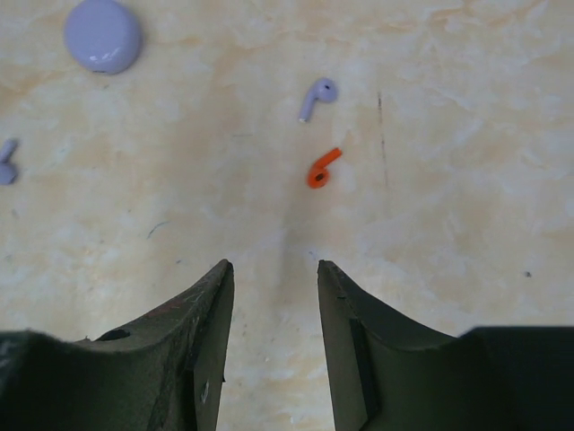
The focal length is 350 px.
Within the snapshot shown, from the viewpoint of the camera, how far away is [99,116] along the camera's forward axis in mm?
246

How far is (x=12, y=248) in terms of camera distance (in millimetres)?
244

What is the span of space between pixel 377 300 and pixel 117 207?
204 mm

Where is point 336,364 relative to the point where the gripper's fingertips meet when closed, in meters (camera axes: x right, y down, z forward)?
(0.017, 0.020, -0.052)

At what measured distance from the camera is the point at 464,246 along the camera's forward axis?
0.229m

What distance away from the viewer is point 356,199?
0.769ft

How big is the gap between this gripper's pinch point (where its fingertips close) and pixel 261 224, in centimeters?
9.0

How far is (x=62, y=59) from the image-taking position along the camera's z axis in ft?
0.817

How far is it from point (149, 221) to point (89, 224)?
43 millimetres

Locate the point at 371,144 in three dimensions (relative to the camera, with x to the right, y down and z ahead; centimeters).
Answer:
(5.7, -5.0, 23.6)

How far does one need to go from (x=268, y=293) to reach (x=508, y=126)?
0.195 meters

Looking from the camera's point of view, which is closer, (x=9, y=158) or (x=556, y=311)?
(x=556, y=311)

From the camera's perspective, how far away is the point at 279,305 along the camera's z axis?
0.233m

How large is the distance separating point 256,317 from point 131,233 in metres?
0.103

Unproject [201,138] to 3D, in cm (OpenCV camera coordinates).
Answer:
(-5.9, -5.5, 24.1)

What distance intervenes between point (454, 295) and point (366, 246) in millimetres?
65

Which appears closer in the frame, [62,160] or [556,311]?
[556,311]

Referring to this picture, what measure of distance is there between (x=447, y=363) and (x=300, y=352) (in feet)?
0.666

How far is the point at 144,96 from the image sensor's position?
245mm

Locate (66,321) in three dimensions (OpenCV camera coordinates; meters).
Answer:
(-0.152, 0.071, 0.239)

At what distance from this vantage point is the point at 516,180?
0.230 metres

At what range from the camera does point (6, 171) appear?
0.792ft

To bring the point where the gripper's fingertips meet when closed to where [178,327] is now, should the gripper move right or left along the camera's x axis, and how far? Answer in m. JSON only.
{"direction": "left", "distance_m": 0.020}

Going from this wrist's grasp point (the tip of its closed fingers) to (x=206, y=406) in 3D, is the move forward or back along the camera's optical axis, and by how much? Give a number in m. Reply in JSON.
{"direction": "back", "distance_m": 0.057}
